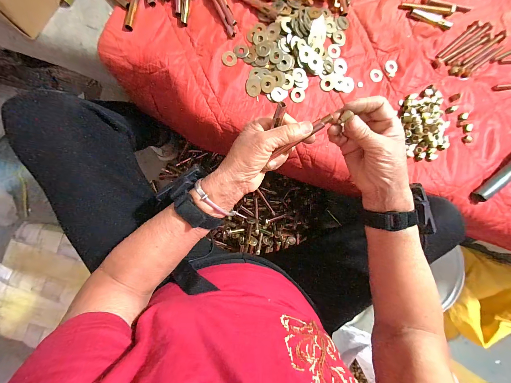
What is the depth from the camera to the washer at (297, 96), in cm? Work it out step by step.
Edges: (297, 87), (297, 103)
Physical span across the view ≈ 2.8 cm
Span in the image = 103 − 87 = 16 px
Focal length ≈ 220 px
Depth = focal length × physical span ÷ span in the image = 220 × 2.8 ÷ 16 = 38.5 cm
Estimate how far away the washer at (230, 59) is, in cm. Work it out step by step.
Edges: (221, 58), (237, 58)
Physical span across the view ≈ 2.7 cm
Span in the image = 237 − 221 = 16 px
Depth = focal length × physical span ÷ span in the image = 220 × 2.7 ÷ 16 = 37.1 cm
